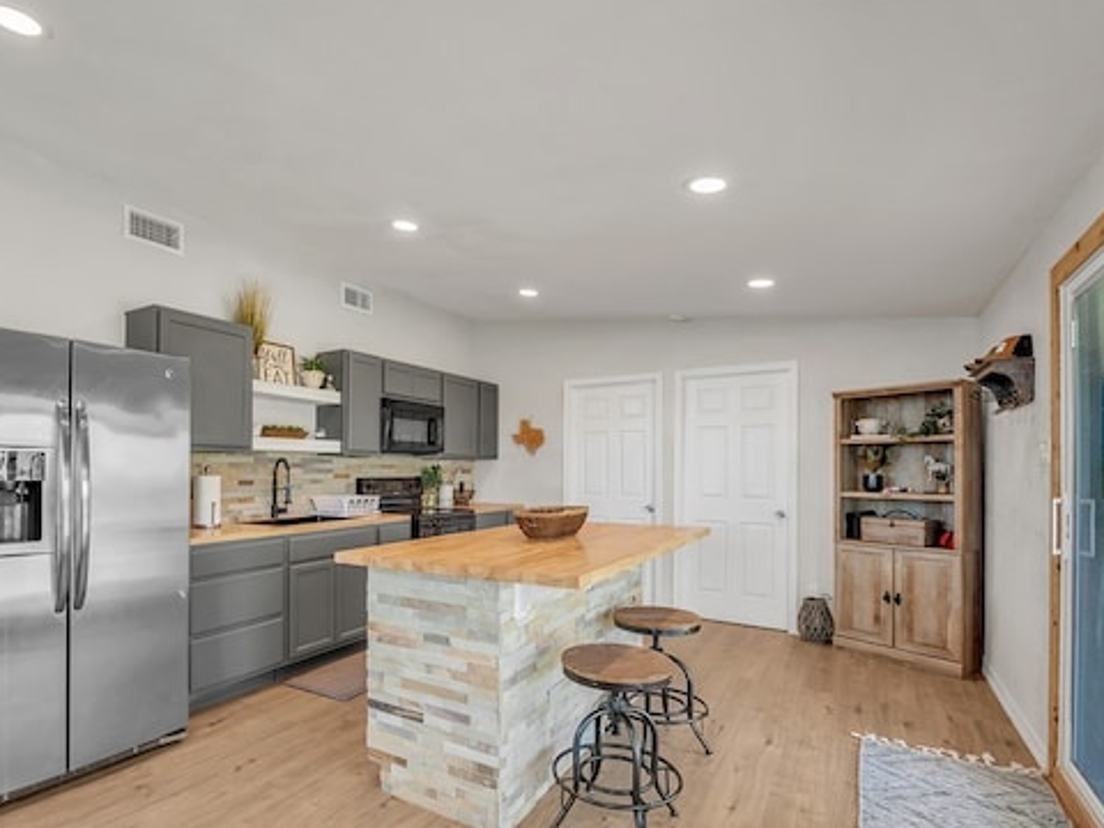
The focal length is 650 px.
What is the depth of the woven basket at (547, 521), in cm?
288.3
